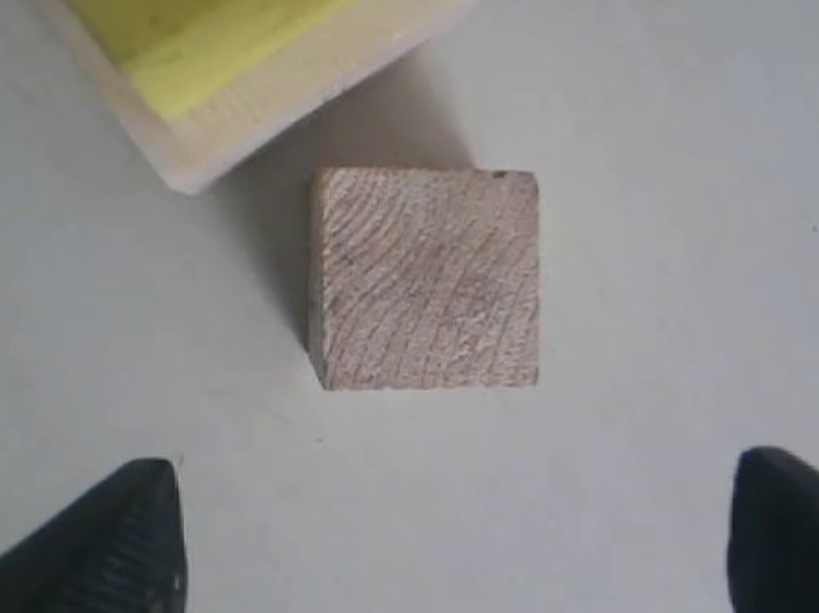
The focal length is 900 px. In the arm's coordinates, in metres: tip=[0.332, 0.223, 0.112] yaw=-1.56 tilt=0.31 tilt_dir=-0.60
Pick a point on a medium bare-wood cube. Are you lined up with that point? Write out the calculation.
Medium bare-wood cube: pixel (426, 256)
Where the gripper would land: (378, 384)
Offset right in the image: about 0.009 m
Offset up in the image: about 0.028 m
Image right, in the arm's axes = (cos(yaw), sin(yaw)) = (cos(-1.56), sin(-1.56)) = (0.011, -1.000)
Image up, in the arm's axes = (-sin(yaw), cos(yaw)) = (1.000, 0.011)
Move = offset right * image right + offset up * image up = 0.009 * (0.011, -1.000) + 0.028 * (1.000, 0.011) = (0.028, -0.009) m
Target = tip + move = (0.332, 0.223) + (0.028, -0.009) = (0.360, 0.214) m
Length of the move = sqrt(0.028^2 + (-0.009)^2) = 0.029 m
Lined up (within 0.02 m)? 0.029 >= 0.02, so no
